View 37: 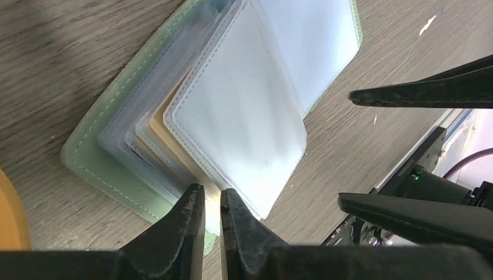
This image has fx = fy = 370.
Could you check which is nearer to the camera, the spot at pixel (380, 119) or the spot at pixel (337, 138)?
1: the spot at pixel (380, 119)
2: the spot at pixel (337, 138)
2
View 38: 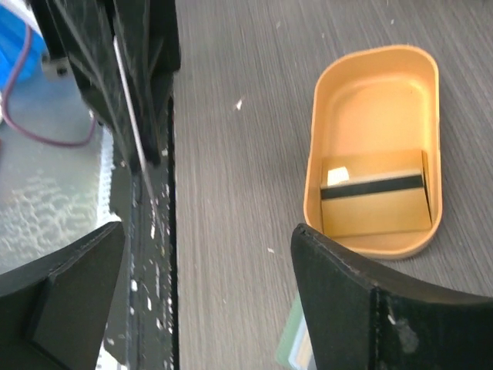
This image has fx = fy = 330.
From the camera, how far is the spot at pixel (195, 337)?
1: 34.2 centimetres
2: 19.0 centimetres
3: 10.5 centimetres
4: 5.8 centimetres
1
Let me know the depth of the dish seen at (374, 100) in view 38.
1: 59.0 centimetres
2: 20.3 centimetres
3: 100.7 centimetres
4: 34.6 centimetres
4
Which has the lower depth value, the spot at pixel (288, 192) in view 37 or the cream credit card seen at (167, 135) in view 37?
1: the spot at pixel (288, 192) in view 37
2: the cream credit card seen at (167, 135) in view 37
2
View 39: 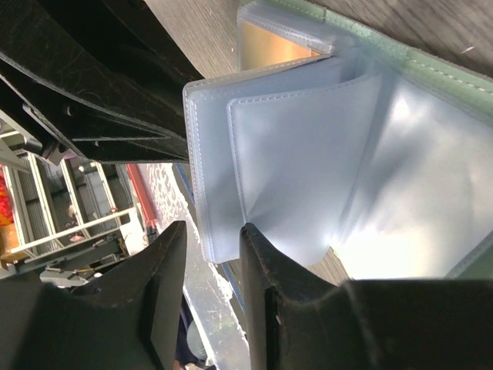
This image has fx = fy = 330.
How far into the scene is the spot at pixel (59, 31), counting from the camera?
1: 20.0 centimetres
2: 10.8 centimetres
2
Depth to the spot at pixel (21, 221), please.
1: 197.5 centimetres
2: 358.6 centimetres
2
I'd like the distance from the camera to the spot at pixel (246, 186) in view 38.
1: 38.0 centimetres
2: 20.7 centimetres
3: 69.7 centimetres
1
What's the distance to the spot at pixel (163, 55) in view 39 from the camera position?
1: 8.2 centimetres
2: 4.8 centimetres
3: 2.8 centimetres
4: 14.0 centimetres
4
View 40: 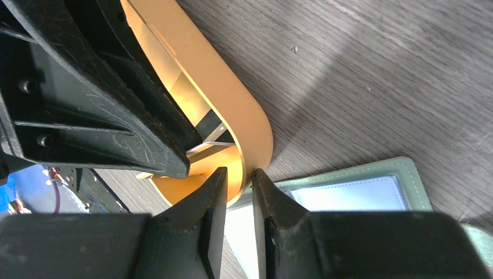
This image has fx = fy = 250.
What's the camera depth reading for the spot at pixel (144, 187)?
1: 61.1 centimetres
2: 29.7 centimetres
2
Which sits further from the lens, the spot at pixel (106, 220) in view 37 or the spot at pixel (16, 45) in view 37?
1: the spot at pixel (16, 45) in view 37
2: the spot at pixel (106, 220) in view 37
2
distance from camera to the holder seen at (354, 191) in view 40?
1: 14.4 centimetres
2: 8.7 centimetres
1
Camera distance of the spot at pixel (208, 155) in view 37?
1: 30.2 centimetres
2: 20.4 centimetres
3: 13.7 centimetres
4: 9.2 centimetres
3
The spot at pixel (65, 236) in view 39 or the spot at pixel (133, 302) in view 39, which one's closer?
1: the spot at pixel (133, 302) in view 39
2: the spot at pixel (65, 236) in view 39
1
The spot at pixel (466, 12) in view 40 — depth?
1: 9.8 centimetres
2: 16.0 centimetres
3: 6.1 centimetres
1
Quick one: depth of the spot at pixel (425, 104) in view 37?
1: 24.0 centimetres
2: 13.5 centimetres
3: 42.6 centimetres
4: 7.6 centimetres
2
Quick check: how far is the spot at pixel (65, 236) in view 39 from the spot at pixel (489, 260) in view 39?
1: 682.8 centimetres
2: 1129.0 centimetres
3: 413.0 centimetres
3
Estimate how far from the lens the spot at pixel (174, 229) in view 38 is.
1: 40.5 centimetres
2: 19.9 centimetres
1
